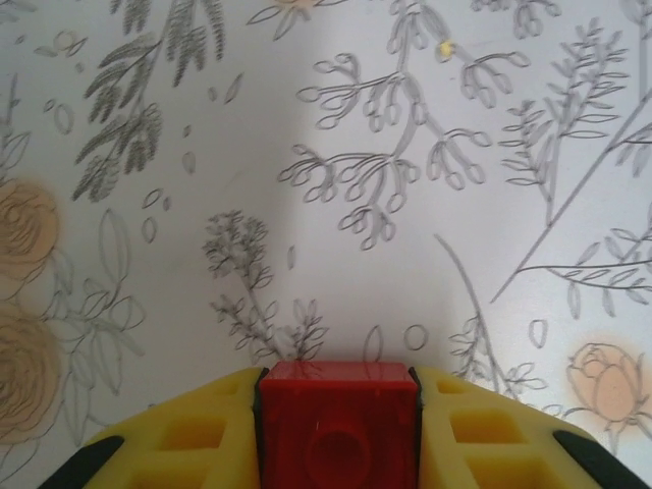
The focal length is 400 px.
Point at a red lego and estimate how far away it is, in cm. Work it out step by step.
Pixel: (336, 422)
Edges: (260, 424), (417, 424)
Apparent size = 417 - 260 = 157 px
Physical size: about 2.6 cm
Depth = focal length * physical size / apparent size = 400 * 2.6 / 157 = 6.6 cm
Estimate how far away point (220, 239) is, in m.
0.107
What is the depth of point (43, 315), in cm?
11.0
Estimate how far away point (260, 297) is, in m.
0.105
